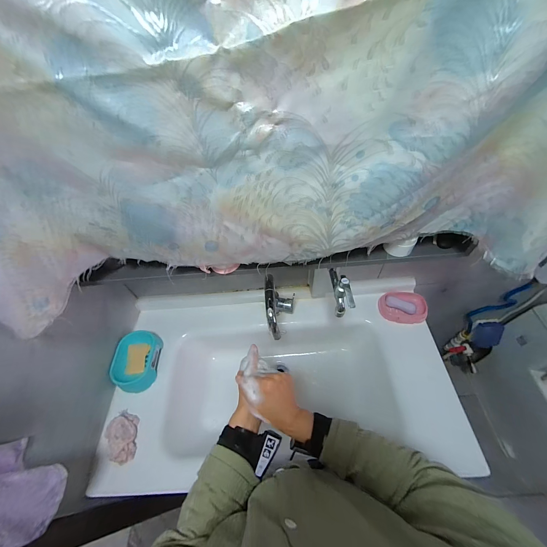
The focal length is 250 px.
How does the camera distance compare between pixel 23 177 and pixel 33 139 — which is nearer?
pixel 33 139

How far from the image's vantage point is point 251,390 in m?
0.45

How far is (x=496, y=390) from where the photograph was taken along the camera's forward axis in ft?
3.93

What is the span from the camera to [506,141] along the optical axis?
343mm

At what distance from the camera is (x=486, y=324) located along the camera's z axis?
1.08 m

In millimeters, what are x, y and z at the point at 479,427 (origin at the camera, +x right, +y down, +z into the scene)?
(1034, 774, 1278)

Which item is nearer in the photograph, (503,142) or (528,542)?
(528,542)

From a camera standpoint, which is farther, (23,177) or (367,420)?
(367,420)

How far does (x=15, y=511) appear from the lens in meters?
0.38

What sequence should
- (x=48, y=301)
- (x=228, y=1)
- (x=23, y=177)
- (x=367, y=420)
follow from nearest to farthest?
1. (x=228, y=1)
2. (x=23, y=177)
3. (x=48, y=301)
4. (x=367, y=420)

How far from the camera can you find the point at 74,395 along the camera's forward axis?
58.9 cm

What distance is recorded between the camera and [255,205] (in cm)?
39.2

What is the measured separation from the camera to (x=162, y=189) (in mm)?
368

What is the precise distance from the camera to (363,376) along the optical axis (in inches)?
29.81

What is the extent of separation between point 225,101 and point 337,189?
0.18 metres

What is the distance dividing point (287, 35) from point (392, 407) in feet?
2.62

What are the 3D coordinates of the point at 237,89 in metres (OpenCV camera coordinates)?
(-0.040, -0.200, 0.277)

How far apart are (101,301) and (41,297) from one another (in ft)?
0.76

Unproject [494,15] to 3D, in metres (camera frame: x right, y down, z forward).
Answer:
(0.203, -0.236, 0.234)

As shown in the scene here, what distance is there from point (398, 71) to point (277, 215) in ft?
0.72

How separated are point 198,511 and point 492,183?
66.5 centimetres

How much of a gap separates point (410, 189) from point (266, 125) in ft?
0.69

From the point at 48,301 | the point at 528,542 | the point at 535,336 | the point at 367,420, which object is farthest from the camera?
the point at 535,336
